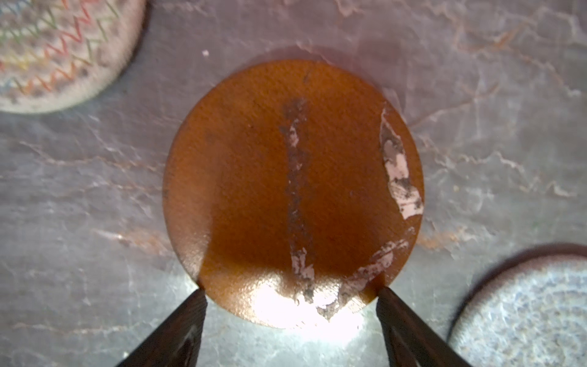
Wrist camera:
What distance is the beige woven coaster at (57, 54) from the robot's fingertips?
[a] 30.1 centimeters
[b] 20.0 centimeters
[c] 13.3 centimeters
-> [c] 13.3 centimeters
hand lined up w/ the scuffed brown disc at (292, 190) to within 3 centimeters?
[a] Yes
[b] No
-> [b] No
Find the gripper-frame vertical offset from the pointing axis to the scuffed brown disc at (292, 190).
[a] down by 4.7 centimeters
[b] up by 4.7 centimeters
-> [b] up by 4.7 centimeters
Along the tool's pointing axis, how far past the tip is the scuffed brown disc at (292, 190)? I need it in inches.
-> 0.5 inches
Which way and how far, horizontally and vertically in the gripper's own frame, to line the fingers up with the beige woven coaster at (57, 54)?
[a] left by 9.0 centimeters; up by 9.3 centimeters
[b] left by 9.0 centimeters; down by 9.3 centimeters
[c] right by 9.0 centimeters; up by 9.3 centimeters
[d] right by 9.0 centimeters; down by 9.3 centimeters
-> [a] left by 9.0 centimeters; up by 9.3 centimeters
